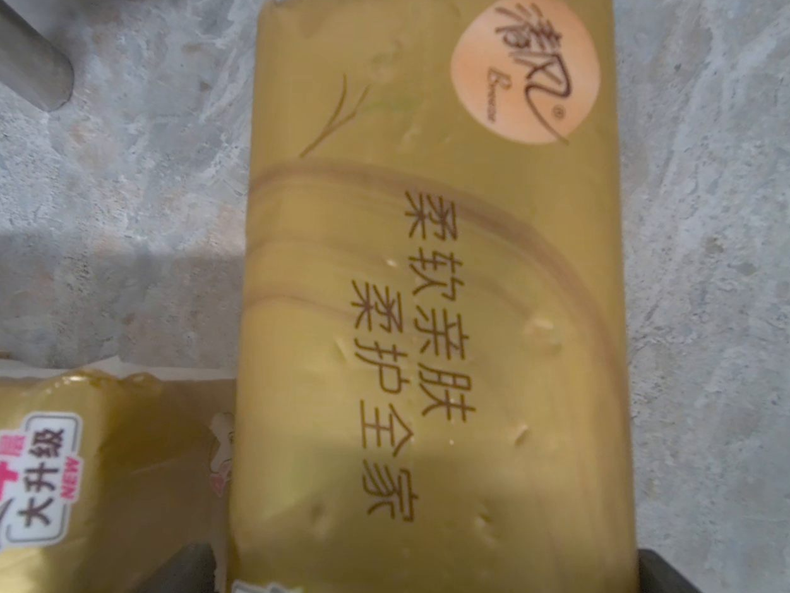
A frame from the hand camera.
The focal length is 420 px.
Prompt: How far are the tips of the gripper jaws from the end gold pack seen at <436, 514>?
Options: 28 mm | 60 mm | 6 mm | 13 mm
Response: 28 mm

